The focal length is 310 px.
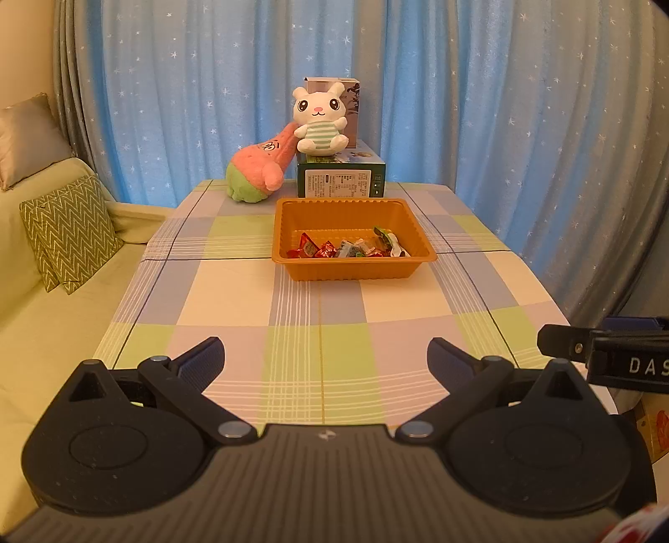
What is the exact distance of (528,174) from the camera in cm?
88.9

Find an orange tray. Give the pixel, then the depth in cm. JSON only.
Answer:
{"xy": [353, 272], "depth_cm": 52.3}

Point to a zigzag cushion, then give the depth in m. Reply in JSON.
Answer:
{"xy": [69, 230], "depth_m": 0.907}

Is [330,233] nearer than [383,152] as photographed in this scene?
Yes

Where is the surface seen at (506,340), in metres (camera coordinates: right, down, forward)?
(0.288, 0.122, 0.429)

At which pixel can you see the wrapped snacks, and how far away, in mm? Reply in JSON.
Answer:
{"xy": [347, 249], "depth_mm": 578}

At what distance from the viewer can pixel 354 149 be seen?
0.779m

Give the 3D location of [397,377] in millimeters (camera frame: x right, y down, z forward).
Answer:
(94, 149, 383)

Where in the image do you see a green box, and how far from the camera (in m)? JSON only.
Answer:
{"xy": [341, 178], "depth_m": 0.698}

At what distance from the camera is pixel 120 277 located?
102.7 centimetres

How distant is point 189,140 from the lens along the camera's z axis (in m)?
1.086

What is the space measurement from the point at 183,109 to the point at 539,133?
130.2 centimetres

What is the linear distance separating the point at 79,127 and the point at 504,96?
1789mm

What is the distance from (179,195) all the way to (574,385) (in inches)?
57.35

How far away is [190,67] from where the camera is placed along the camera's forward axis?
0.910 m

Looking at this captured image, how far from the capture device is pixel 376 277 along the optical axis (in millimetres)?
546

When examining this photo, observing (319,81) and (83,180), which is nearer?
(319,81)

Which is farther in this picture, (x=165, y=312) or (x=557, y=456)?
(x=165, y=312)

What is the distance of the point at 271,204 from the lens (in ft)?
2.541

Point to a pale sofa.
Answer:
[38,301]

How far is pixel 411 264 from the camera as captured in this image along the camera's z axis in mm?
519

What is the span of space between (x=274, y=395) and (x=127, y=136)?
4.411ft

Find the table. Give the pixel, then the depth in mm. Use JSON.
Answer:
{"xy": [318, 309], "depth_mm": 485}
